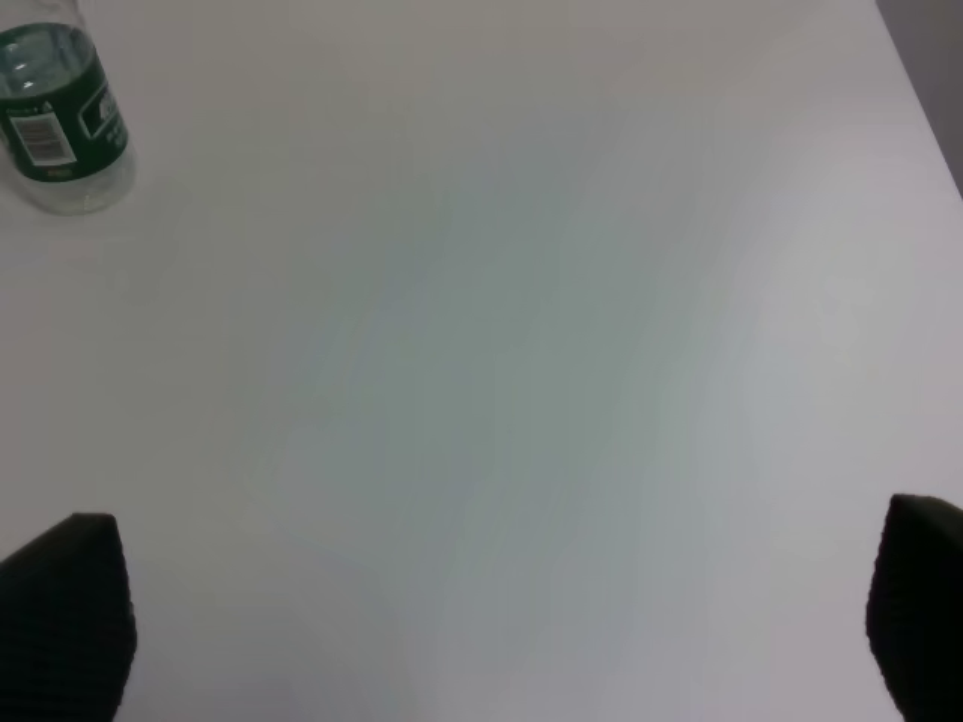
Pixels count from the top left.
### What's the sideways correction so the jaws line up with the green label at [62, 134]? Roughly is fine. Reply in plain English.
Maybe 0.17m to the left.

### remaining gripper advance to the green label at [62, 134]? Roughly is fine. Reply in plain English.
About 0.29m.

